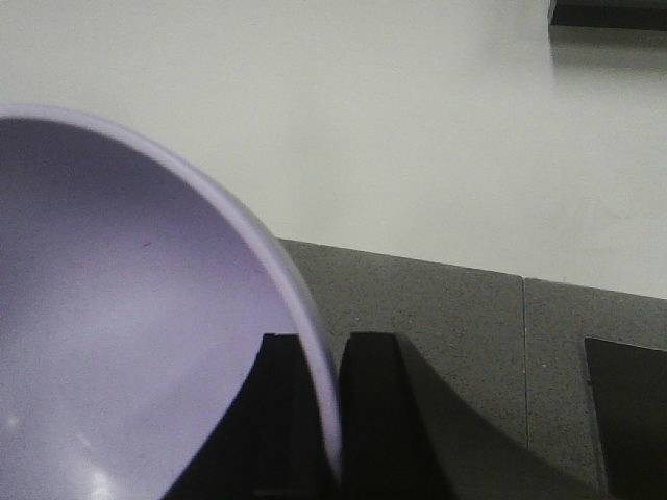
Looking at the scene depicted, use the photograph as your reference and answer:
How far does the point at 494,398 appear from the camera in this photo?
0.494 meters

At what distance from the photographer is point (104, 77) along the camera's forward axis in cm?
71.2

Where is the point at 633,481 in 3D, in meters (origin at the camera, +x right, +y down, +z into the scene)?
(0.237, 0.197, 0.415)

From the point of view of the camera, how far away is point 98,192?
0.137 m

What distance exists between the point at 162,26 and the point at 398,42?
30.2 centimetres

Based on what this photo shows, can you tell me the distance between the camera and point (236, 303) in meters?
0.149

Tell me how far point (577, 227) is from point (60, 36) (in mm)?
712

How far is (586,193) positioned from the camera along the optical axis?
0.592m

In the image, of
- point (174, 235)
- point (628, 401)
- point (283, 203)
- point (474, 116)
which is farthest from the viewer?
point (283, 203)

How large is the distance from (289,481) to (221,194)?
53mm

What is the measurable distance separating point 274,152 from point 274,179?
40mm

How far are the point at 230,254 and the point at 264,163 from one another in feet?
1.876

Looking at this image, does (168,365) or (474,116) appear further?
(474,116)

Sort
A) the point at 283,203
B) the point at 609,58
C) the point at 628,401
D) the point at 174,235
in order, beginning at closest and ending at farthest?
1. the point at 174,235
2. the point at 628,401
3. the point at 609,58
4. the point at 283,203

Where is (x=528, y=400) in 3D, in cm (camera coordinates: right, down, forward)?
(18.3, 15.6, 49.3)

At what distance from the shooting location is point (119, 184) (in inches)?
5.28

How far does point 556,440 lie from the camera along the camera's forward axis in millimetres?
455

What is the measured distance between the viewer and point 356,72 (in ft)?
1.985

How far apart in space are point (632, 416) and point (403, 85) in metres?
0.404

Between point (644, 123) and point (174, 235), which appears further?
point (644, 123)

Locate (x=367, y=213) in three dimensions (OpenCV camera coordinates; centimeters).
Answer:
(4.4, -3.0, 69.0)

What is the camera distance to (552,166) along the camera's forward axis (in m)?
0.588

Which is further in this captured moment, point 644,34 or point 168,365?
point 644,34
